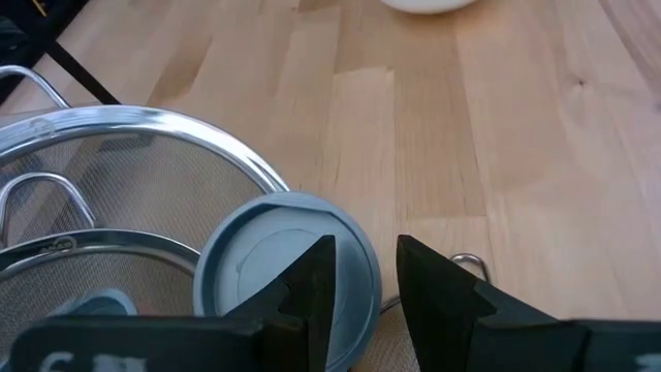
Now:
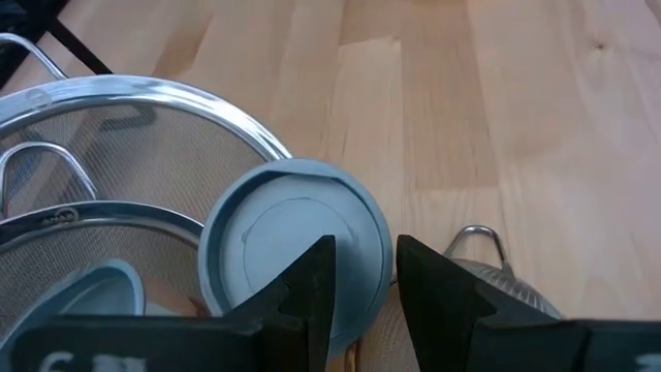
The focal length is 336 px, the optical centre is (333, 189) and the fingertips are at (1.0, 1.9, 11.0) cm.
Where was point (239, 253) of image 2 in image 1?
[233, 282]
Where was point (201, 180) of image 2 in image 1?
[198, 207]
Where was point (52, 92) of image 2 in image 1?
[55, 121]
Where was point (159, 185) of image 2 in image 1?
[157, 212]
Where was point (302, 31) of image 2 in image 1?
[298, 58]
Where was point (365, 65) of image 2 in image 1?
[359, 94]
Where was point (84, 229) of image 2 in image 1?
[81, 257]
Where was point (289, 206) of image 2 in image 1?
[283, 236]
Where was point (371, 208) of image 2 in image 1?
[360, 239]
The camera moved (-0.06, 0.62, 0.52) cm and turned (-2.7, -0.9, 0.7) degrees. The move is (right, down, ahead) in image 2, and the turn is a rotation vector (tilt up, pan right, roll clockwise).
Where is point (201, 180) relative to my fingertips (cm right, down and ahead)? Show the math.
In image 1: (198, 207)
Lens distortion: small
With the camera's turn undone = (198, 207) rotated by (2.7, 0.9, -0.7) degrees = (204, 193)
Parallax in y = 193 - 180 = 13 px
Pixels from centre = 193 - 189 = 4 px
Depth = (focal length * move down - pixels from centre * move ahead) / parallax = (336 * 0.62 - 4 * 0.52) / 13 = (208.32 - 2.08) / 13 = 206.24 / 13 = 15.9 cm
Right of the camera = (x - centre x) * depth / focal length = (201 - 333) * 15.9 / 336 = -6.2 cm
Down from the camera = (y - centre y) * depth / focal length = (180 - 189) * 15.9 / 336 = -0.4 cm
From the fingertips = (right, down, depth) - fingertips = (-6.2, -0.4, 15.9) - (1.0, 1.9, 11.0) = (-7.2, -2.3, 4.9) cm
Between the fingers? no
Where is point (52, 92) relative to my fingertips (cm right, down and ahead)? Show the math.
In image 1: (55, 121)
Lens distortion: small
With the camera's turn undone = (55, 121) rotated by (2.7, 0.9, -0.7) degrees = (60, 109)
Parallax in y = 109 - 92 = 17 px
Pixels from centre = 109 - 189 = -80 px
Depth = (focal length * move down - pixels from centre * move ahead) / parallax = (336 * 0.62 - (-80) * 0.52) / 17 = (208.32 - (-41.6)) / 17 = 249.92 / 17 = 14.7 cm
Right of the camera ≈ -12.5 cm
Down from the camera ≈ -4.3 cm
From the fingertips = (right, down, depth) - fingertips = (-12.5, -4.3, 14.7) - (1.0, 1.9, 11.0) = (-13.5, -6.2, 3.7) cm
Between the fingers? no
